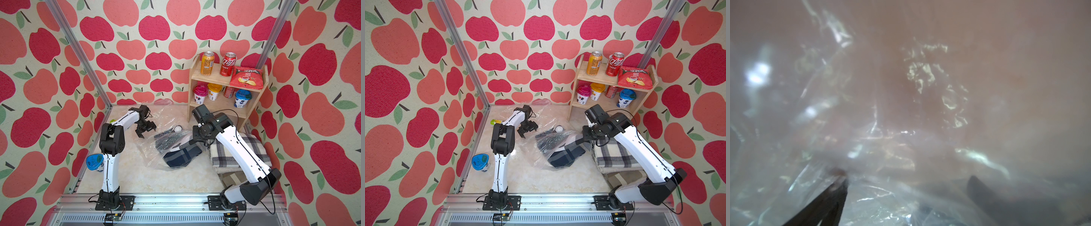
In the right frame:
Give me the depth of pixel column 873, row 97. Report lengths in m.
Maybe 0.068 metres.
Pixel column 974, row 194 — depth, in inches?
Roughly 3.4 inches from the viewpoint.
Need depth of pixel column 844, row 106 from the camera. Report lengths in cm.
Pixel column 844, row 106 sits about 6.8 centimetres away.
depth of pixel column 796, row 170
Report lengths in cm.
About 8.4 centimetres from the camera.
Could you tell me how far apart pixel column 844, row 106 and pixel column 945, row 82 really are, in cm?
Roughly 5.7 centimetres in a straight line.
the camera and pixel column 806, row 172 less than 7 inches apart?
yep
